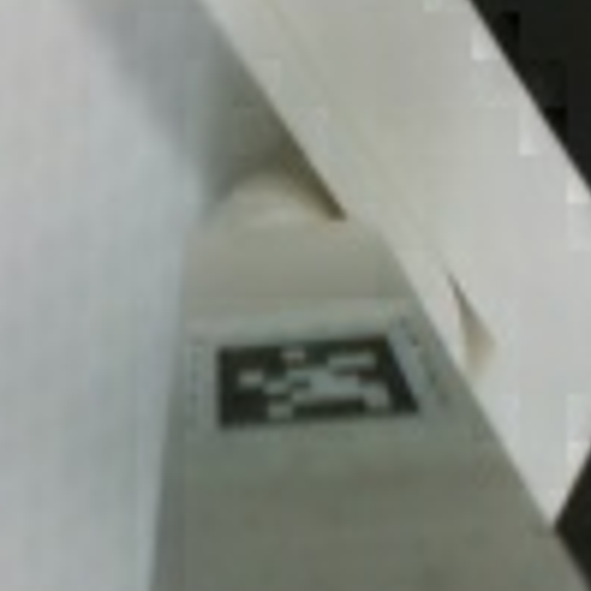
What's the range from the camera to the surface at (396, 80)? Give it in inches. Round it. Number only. 6
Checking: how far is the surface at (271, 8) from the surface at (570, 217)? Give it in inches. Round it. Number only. 2
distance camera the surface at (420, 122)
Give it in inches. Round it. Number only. 6
